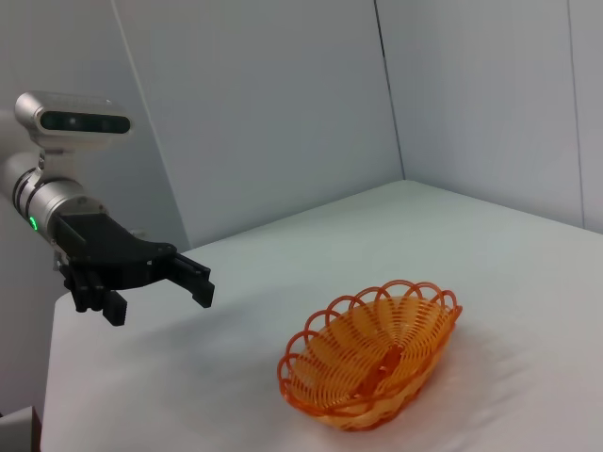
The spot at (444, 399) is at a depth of 43 cm.
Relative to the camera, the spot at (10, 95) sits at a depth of 106 cm.
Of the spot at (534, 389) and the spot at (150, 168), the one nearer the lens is the spot at (534, 389).
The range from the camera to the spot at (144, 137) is 115 cm.
